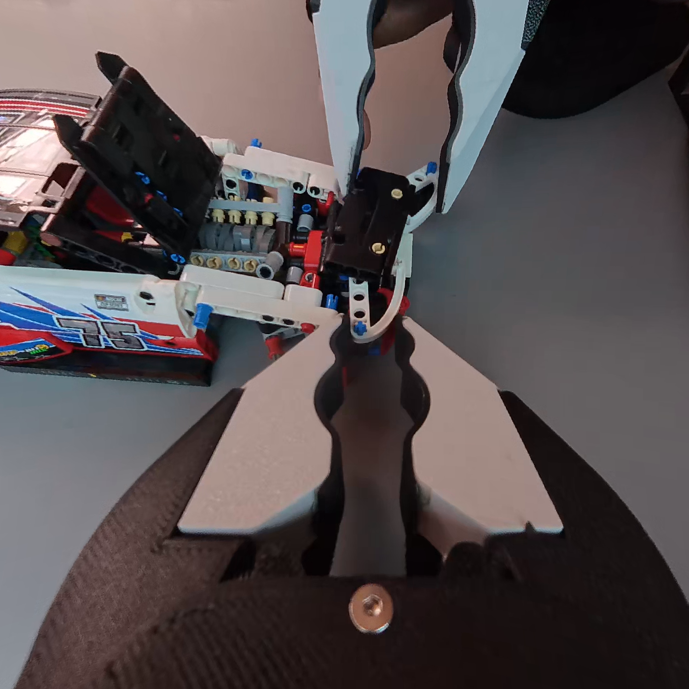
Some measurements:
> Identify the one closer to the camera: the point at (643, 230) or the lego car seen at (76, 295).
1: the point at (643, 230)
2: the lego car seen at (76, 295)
2
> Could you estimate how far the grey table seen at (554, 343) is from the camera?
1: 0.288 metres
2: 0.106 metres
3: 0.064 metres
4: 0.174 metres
4
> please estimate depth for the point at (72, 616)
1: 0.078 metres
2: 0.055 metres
2
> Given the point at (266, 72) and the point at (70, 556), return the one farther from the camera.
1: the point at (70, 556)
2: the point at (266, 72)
2
